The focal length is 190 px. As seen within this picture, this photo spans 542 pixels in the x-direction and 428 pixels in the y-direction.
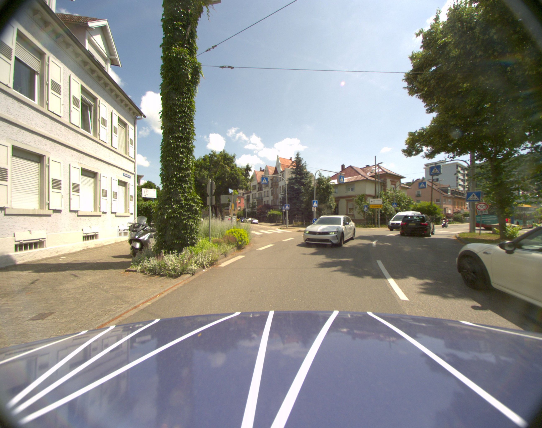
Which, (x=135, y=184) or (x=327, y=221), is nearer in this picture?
(x=327, y=221)

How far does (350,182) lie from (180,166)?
31138mm

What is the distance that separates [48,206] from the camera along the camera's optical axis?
6735mm

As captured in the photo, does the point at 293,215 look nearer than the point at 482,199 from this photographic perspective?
No

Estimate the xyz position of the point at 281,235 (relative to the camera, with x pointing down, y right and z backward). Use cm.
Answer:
(151, 75, -1506)

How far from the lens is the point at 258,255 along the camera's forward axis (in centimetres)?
792

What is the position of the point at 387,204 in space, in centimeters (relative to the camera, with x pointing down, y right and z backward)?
(-171, 1768, -2923)

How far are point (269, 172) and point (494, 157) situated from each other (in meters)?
54.4

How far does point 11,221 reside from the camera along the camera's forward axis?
5667mm

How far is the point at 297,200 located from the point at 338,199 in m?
7.56

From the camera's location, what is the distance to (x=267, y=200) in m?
63.1

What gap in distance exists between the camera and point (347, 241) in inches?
439

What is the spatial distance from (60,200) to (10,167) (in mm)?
1616

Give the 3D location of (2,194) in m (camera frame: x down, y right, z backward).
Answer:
(-0.62, -7.69, -5.43)

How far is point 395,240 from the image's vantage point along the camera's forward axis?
11.8 m

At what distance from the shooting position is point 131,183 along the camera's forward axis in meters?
12.3

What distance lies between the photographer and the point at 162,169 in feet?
18.1

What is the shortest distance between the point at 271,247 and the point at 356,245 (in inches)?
168

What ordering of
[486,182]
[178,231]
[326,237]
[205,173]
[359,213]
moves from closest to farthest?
[178,231], [326,237], [486,182], [205,173], [359,213]

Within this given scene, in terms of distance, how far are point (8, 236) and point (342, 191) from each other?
114ft

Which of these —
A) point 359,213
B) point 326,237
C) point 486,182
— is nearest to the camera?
point 326,237

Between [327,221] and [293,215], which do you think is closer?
[327,221]

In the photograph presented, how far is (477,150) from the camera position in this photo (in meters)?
11.5
